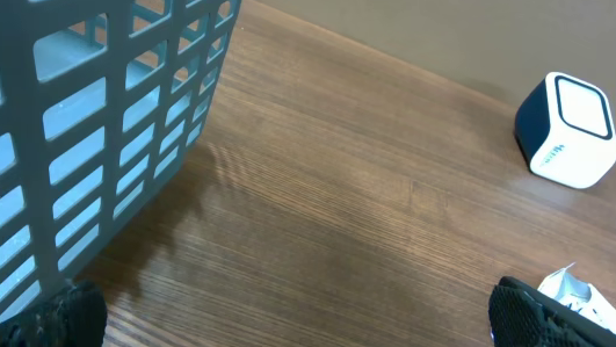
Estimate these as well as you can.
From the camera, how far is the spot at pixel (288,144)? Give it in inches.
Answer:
14 in
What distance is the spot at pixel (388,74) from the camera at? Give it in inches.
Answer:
21 in
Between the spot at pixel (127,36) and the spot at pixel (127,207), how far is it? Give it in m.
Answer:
0.12 m
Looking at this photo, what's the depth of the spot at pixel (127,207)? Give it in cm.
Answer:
21 cm
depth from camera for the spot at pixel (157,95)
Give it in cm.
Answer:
17 cm
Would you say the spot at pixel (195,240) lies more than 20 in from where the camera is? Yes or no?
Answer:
no
